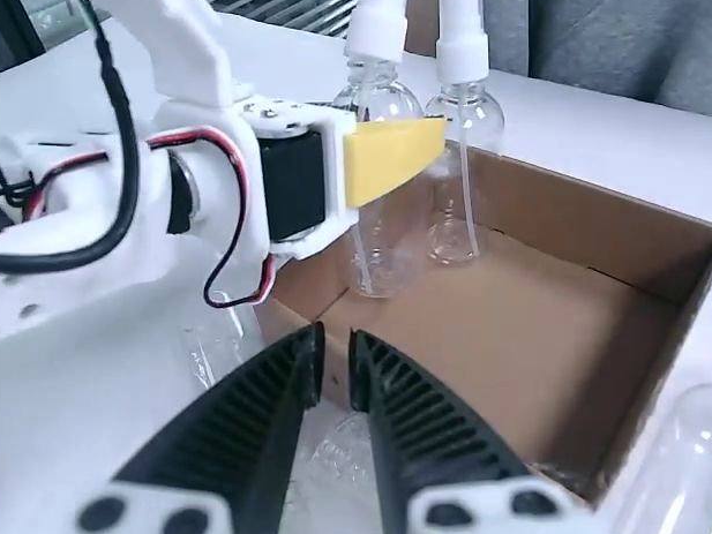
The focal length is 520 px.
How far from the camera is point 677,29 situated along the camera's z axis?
15.93 inches

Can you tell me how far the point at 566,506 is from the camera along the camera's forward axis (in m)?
0.07

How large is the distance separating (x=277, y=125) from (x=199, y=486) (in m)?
0.10

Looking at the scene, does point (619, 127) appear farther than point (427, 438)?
Yes

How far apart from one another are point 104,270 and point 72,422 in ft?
0.58

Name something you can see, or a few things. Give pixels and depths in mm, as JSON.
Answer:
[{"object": "box floor", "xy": [537, 325], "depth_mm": 284}]

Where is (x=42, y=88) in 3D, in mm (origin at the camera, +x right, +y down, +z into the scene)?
(-344, -196, 576)

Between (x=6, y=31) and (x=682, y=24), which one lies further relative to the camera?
(x=6, y=31)

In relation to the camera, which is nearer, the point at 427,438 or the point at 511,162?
the point at 427,438

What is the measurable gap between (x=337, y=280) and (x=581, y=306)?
13.8 cm

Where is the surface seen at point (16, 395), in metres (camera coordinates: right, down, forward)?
(-0.182, 0.069, 0.282)

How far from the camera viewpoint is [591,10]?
17.58 inches

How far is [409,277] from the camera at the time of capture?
302 mm

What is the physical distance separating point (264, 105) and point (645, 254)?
0.21 m

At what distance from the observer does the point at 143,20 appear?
13.8cm

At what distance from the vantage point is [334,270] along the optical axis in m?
0.30

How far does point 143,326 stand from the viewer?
0.31 m

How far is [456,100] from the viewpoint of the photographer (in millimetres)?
247
